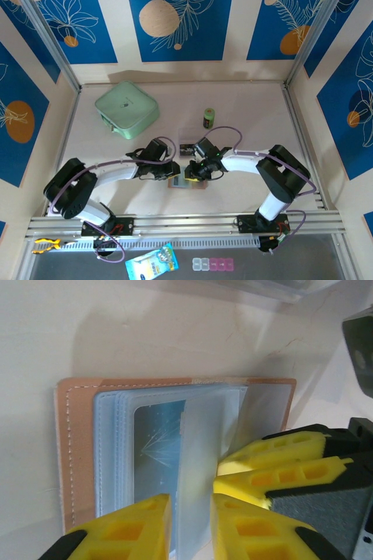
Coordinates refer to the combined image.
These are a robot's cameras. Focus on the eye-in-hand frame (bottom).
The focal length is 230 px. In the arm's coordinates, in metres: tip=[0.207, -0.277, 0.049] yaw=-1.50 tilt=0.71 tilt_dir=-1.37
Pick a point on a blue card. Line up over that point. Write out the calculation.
Blue card: at (154, 449)
Spot straight below the gripper: (161, 481)
Offset right in the image ≈ -0.002 m
Offset up in the image ≈ 0.017 m
Image right, in the arm's axes = (cos(yaw), sin(yaw)) = (cos(-1.50), sin(-1.50)) = (0.071, -0.997)
Image up, in the arm's axes = (-sin(yaw), cos(yaw)) = (0.997, 0.071)
Move = offset right · image right + offset up · image up = -0.002 · (0.071, -0.997) + 0.017 · (0.997, 0.071) = (0.017, 0.003) m
Goal = tip + move = (0.207, -0.277) + (0.017, 0.003) = (0.224, -0.274) m
Distance to move = √(0.017² + 0.003²) = 0.017 m
Already lined up (within 0.02 m)? 0.017 < 0.02, so yes
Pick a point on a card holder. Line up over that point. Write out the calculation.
Card holder: at (78, 449)
Spot straight below the gripper: (161, 481)
Offset right in the image ≈ -0.031 m
Offset up in the image ≈ 0.026 m
Image right, in the arm's axes = (cos(yaw), sin(yaw)) = (cos(-1.50), sin(-1.50)) = (0.071, -0.997)
Image up, in the arm's axes = (-sin(yaw), cos(yaw)) = (0.997, 0.071)
Move = offset right · image right + offset up · image up = -0.031 · (0.071, -0.997) + 0.026 · (0.997, 0.071) = (0.024, 0.033) m
Goal = tip + move = (0.207, -0.277) + (0.024, 0.033) = (0.231, -0.244) m
Distance to move = √(0.024² + 0.033²) = 0.041 m
Already lined up (within 0.02 m)? 0.041 ≥ 0.02, so no
